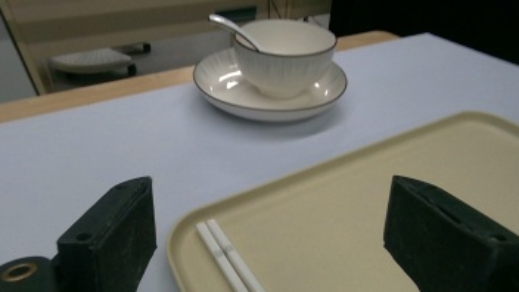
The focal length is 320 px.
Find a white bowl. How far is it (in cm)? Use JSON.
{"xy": [282, 70], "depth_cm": 32.3}
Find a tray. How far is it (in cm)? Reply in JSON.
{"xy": [301, 224], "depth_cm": 24.1}
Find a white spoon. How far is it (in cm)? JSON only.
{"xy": [216, 18], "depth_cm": 34.5}
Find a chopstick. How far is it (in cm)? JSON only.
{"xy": [236, 272], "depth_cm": 21.2}
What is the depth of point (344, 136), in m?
0.335
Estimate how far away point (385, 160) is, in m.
0.301
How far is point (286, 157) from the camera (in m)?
0.308
